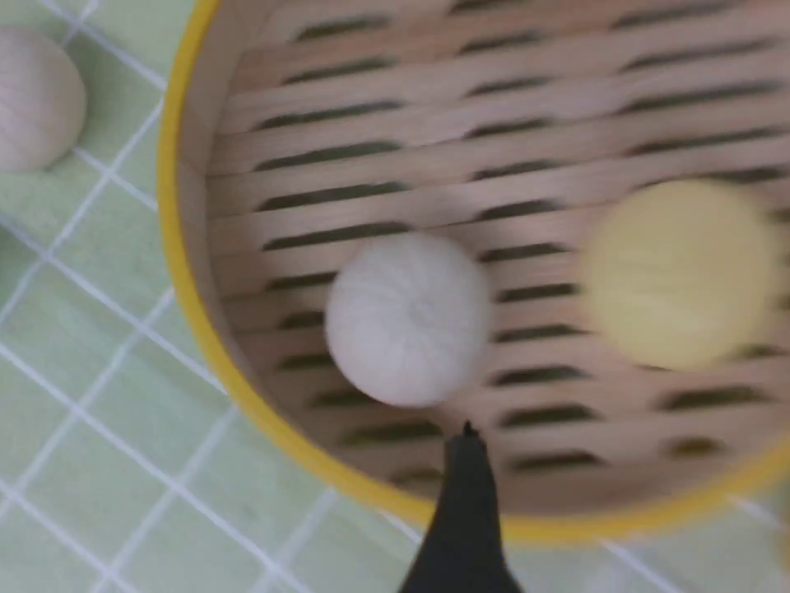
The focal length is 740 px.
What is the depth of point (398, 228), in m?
0.26
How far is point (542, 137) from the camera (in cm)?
25.6
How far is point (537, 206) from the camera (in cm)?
25.8
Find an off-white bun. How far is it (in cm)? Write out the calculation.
Pixel: (409, 320)
Opposite edges: (394, 405), (422, 234)
Size in pixels = √((422 - 394)² + (405 - 234)²) = 173 px
True size ≈ 5.3 cm
Distance from the camera = focal length × true size / size in pixels = 740 × 5.3 / 173 = 22.7 cm
